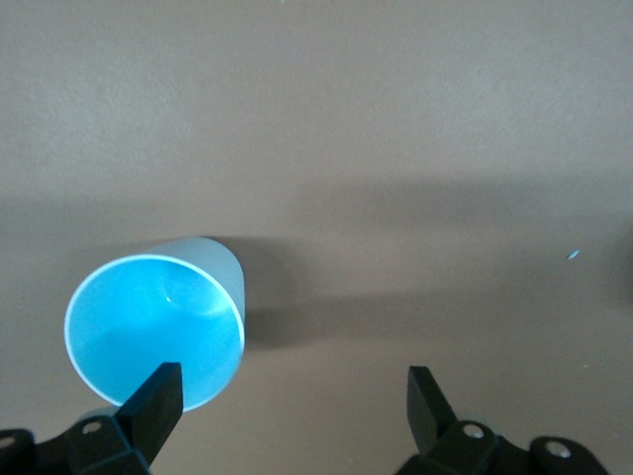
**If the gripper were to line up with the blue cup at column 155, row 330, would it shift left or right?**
Left.

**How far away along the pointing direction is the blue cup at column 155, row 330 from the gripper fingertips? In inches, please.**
2.0 inches.

